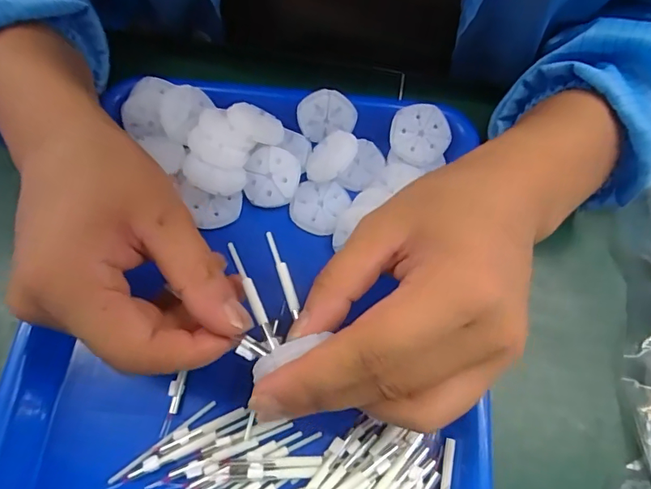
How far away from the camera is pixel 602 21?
25.8 cm

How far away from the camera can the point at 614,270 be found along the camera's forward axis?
310 millimetres

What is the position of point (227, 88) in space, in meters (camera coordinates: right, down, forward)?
(-0.064, -0.102, 0.315)

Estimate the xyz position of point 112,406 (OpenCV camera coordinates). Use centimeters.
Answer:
(-11.5, 8.7, 26.0)

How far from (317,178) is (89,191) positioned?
0.472 ft

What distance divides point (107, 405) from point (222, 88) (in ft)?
0.667

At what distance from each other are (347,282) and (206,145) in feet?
0.463

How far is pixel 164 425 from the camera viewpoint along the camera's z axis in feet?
0.845

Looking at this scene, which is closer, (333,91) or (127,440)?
(127,440)

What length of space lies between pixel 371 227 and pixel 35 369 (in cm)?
19.3

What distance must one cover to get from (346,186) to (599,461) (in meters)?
0.216

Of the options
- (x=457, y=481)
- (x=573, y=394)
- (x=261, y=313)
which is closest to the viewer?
(x=261, y=313)

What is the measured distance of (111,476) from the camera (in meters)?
0.248

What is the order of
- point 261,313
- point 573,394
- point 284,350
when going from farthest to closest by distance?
point 573,394 > point 261,313 > point 284,350

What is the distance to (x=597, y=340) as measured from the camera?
296mm

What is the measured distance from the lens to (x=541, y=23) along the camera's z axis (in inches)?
10.99

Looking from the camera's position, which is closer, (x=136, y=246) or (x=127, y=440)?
(x=136, y=246)

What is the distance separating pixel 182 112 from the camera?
0.304 m

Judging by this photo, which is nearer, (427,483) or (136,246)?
(136,246)

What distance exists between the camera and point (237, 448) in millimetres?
254

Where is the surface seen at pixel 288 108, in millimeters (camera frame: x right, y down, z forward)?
(-24, -89, 315)

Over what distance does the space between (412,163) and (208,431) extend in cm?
20.3

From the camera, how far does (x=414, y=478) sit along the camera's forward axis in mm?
245
